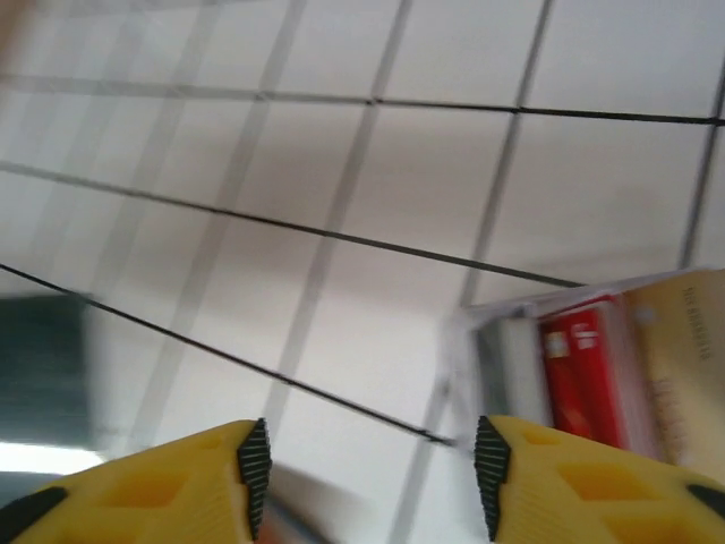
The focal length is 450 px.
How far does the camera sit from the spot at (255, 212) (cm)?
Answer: 33.1 cm
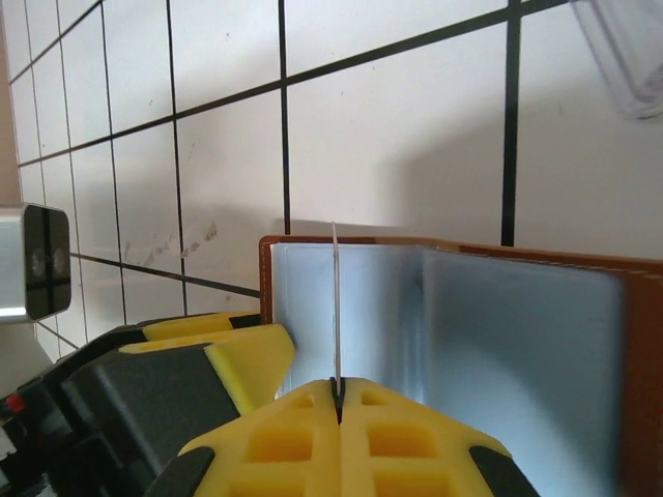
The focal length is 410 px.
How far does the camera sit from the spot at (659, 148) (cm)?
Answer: 9.9 cm
